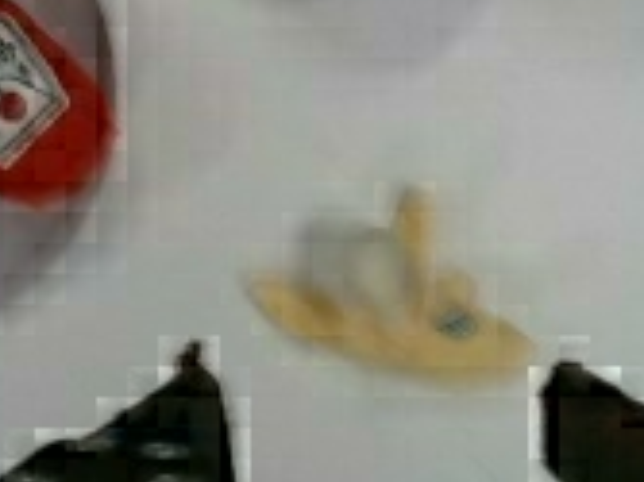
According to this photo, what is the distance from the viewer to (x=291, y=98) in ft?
1.95

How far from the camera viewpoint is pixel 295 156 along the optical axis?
59.6 centimetres

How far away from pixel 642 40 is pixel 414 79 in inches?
4.57

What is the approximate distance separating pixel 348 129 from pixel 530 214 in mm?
100

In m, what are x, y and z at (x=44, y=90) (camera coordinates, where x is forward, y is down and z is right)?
(0.528, -0.068, -0.126)

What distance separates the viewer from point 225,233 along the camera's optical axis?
592mm

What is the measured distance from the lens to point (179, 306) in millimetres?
589

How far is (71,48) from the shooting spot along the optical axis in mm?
573

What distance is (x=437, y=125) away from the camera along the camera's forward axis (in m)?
0.61

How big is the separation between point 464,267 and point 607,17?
0.14m

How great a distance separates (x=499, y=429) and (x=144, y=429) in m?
0.50

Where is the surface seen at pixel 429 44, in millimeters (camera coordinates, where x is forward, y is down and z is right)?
(606, -99, 54)

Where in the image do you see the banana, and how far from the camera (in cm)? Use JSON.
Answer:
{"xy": [395, 321], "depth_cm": 60.5}

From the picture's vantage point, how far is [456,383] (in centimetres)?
61.1

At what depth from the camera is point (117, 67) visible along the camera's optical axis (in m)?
0.58
